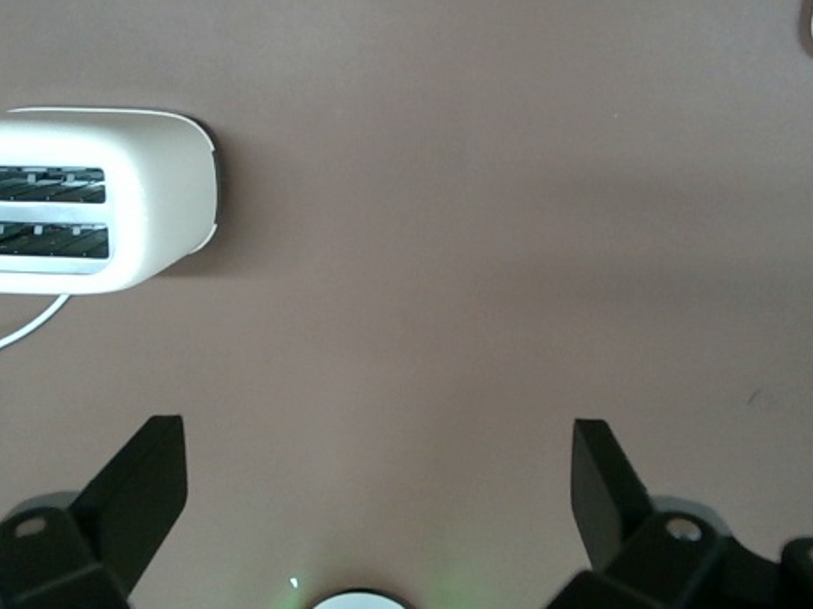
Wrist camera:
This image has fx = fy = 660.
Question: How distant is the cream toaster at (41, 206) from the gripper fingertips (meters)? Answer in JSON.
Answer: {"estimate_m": 0.432}

